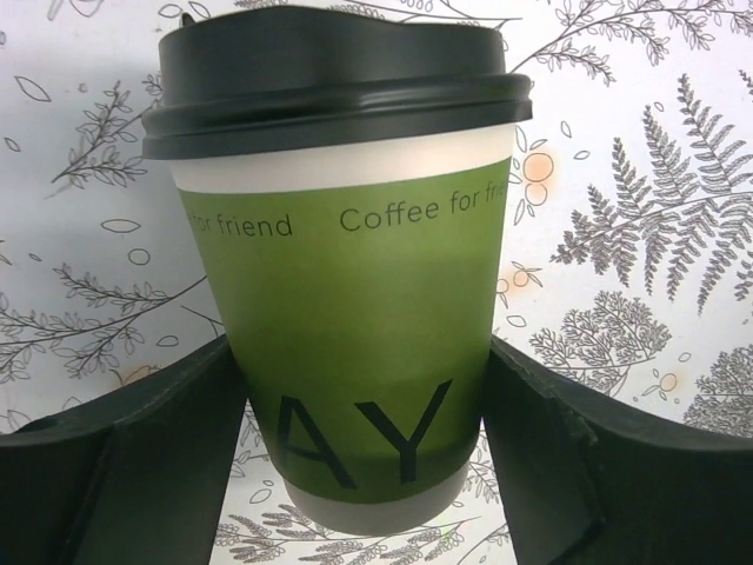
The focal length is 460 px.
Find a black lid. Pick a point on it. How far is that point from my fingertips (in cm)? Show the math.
Where the fingertips would meet: at (363, 342), depth ≈ 14.9 cm
Black lid: at (280, 77), depth ≈ 7.4 cm
Ahead = object depth - fingertip depth = 7.4 - 14.9 = -7.5 cm
Right of the fingertips ≈ -1.3 cm
Down from the fingertips ≈ -5.2 cm
Straight-line distance = sqrt(ahead^2 + right^2 + down^2) = sqrt((-7.5)^2 + (-1.3)^2 + (-5.2)^2) = 9.2 cm
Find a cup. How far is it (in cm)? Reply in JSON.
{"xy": [335, 144], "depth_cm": 7.4}
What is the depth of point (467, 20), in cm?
16.0
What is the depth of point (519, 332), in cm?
18.9
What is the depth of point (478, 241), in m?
0.095
